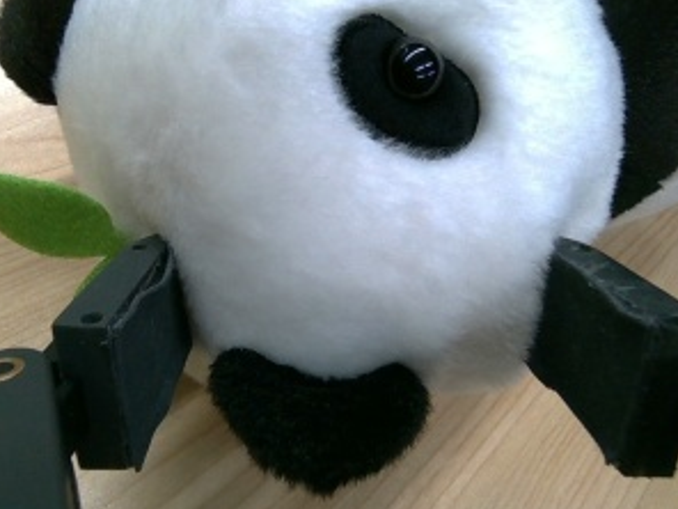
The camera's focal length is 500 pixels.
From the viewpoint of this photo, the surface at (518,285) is 3.2 inches away.
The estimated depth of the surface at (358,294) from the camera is 3.0 inches.
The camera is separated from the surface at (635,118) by 4.0 inches.
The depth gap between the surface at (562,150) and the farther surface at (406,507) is 1.6 inches.
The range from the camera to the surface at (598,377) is 3.0 inches.
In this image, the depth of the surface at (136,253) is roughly 3.3 inches.
